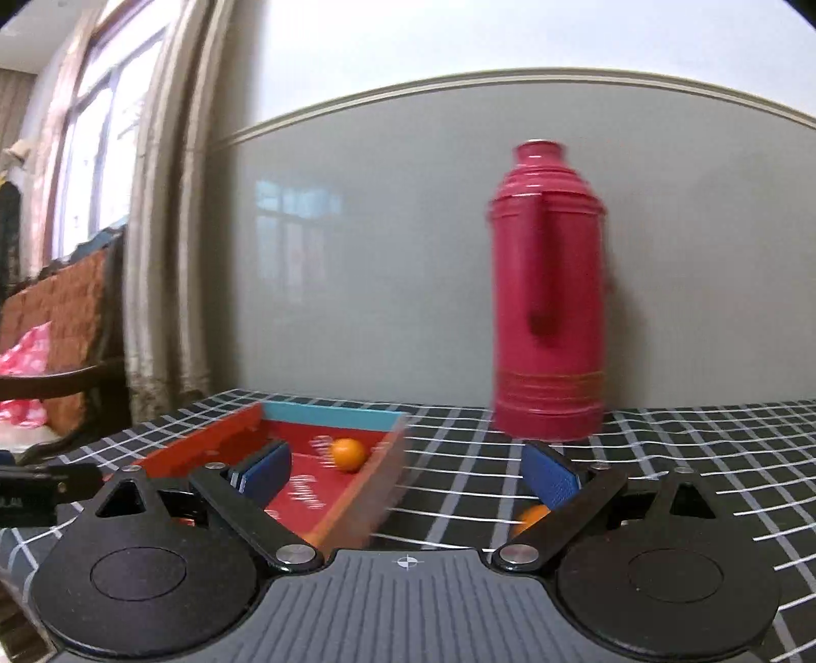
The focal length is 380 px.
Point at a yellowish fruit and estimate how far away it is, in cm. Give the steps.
Pixel: (350, 454)
Endpoints: (349, 438), (349, 472)
Size in pixels = 472 − 438 = 34 px
Actual size ≈ 3.2 cm
Distance = focal length × actual size / size in pixels = 380 × 3.2 / 34 = 35.8 cm
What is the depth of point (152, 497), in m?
0.066
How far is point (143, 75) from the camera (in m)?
1.035
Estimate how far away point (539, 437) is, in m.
0.406
